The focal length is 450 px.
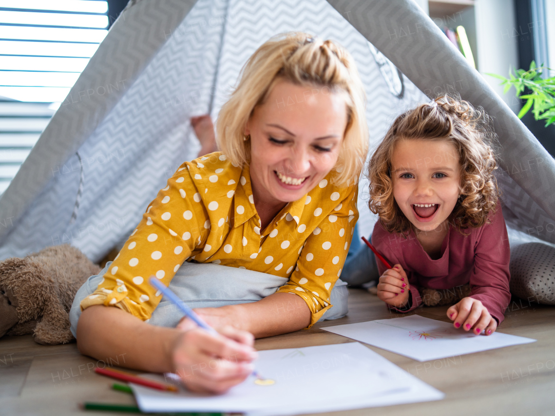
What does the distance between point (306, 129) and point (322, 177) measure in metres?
0.12

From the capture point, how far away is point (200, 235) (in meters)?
0.82

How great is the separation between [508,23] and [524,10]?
8 cm

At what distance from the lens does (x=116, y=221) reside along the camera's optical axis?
1513mm

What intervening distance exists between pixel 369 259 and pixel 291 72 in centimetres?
83

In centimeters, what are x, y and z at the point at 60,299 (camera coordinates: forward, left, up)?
(99, 49, -20)

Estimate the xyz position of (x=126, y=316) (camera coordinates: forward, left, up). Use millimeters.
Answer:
(653, 222, -159)

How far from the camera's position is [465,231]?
1.02 metres

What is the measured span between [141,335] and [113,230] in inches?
37.4

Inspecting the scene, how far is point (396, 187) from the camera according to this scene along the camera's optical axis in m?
0.99

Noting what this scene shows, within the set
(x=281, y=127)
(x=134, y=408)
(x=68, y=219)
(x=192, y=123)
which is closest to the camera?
(x=134, y=408)

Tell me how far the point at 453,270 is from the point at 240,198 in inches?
22.9

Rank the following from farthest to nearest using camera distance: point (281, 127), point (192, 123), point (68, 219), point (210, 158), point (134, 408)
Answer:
point (192, 123) → point (68, 219) → point (210, 158) → point (281, 127) → point (134, 408)

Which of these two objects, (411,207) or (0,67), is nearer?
(411,207)

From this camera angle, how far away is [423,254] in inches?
42.0

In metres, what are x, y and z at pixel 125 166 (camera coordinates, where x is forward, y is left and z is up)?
(1.55, 0.53, 0.15)

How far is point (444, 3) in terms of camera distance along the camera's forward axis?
78.8 inches

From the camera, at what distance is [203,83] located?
1759 mm

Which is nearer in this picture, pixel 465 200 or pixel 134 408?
pixel 134 408

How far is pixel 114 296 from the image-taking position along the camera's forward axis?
2.22 feet

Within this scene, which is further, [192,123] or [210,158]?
[192,123]

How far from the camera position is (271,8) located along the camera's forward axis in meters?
1.62

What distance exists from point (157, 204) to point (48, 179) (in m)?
0.40
